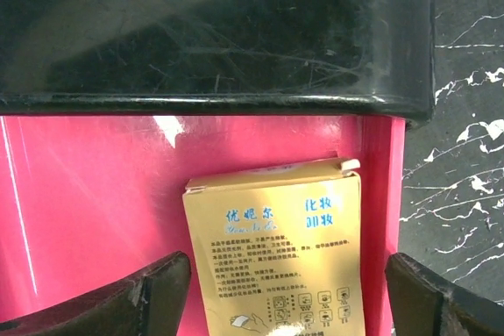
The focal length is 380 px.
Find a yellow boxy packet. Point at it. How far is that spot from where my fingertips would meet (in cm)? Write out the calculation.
Where the fingertips would meet: at (285, 259), depth ≈ 14.9 cm
Yellow boxy packet: at (273, 217), depth ≈ 14.6 cm
Forward = object depth - fingertip depth = 14.6 - 14.9 = -0.3 cm
Right of the fingertips ≈ -0.5 cm
Down from the fingertips ≈ -1.7 cm
Straight-line distance = sqrt(forward^2 + right^2 + down^2) = sqrt((-0.3)^2 + (-0.5)^2 + (-1.7)^2) = 1.8 cm
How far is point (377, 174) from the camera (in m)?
0.152
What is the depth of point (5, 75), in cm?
10.4
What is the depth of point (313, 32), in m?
0.112
